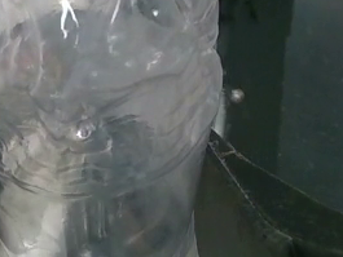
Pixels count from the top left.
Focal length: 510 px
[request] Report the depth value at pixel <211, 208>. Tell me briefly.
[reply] Roughly 111 millimeters from the viewpoint.
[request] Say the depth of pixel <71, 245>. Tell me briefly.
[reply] Around 98 millimeters.
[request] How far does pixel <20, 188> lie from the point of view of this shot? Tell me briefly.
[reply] 88 millimeters or so.
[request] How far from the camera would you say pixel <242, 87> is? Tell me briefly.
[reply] 415 millimeters or so.
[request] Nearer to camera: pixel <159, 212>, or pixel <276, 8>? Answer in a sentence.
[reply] It's pixel <159, 212>.
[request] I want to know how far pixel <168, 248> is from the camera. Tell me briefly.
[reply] Roughly 113 millimeters.
